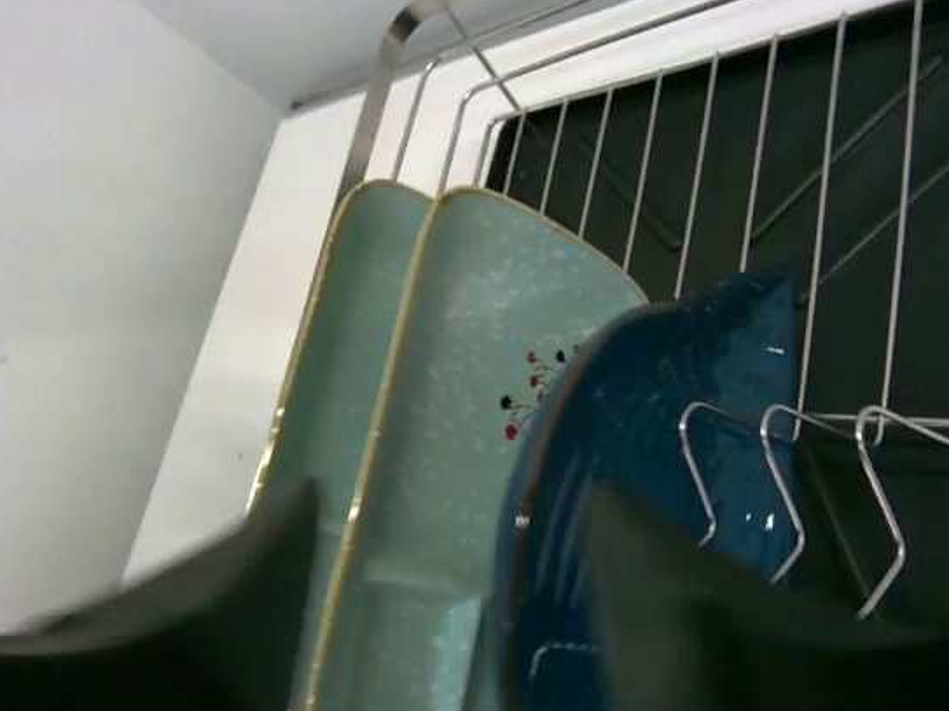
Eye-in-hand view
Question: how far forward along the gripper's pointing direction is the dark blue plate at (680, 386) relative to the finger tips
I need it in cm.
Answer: The dark blue plate at (680, 386): 7.2 cm.

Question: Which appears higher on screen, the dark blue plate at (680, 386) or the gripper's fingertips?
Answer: The dark blue plate at (680, 386) is higher in the 2D image.

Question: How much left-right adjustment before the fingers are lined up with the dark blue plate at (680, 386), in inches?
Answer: 3.0 in right, more or less.

